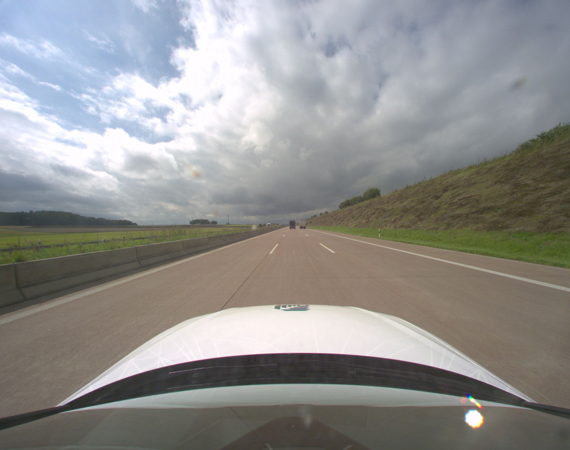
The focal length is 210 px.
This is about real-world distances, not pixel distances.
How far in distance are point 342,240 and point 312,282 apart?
16.0m

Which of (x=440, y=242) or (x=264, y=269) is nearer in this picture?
(x=264, y=269)

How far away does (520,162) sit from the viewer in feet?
72.4

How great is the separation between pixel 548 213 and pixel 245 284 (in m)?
18.8

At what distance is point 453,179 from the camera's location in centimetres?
3173

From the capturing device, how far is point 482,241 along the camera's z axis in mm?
14111

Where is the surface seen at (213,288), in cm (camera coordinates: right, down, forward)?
(-186, 158, 525)

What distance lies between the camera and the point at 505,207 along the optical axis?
1649cm

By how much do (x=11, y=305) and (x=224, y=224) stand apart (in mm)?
15227

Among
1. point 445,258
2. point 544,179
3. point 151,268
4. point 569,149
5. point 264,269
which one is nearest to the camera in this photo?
point 264,269

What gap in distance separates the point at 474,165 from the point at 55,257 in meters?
42.2

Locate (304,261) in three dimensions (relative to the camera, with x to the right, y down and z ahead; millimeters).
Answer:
(669, 1560, 8939)

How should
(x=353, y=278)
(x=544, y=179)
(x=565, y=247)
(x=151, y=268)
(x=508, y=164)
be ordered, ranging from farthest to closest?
(x=508, y=164)
(x=544, y=179)
(x=565, y=247)
(x=151, y=268)
(x=353, y=278)

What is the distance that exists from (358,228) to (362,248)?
105 ft

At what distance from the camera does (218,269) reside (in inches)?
300

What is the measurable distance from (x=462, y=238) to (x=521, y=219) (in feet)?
11.2

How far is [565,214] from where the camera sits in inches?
472

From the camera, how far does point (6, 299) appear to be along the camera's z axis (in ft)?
14.1

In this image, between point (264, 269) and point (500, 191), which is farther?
point (500, 191)

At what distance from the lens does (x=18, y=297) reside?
14.7ft

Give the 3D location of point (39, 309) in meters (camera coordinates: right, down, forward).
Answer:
(-4.71, 1.61, 4.02)

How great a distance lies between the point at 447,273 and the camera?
635 cm

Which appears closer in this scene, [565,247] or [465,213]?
[565,247]
